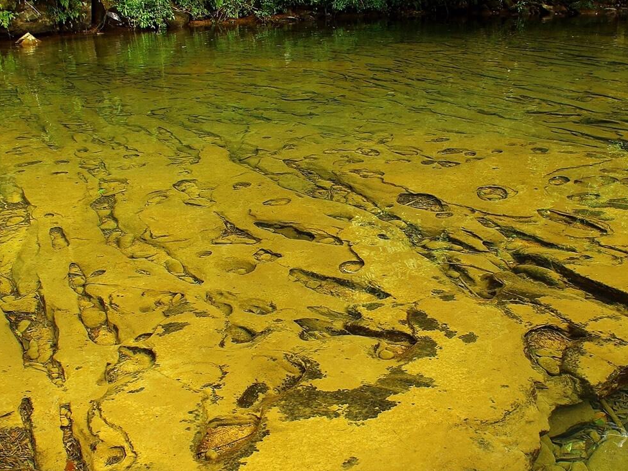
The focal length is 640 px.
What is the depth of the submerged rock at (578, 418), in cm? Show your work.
Endpoints: (546, 435), (601, 412)
Actual size ≈ 19.4 cm
Size in the image = √((601 − 546)² + (435 − 412)²) = 60 px
Distance = focal length × actual size / size in the image = 640 × 19.4 / 60 = 206.9 cm
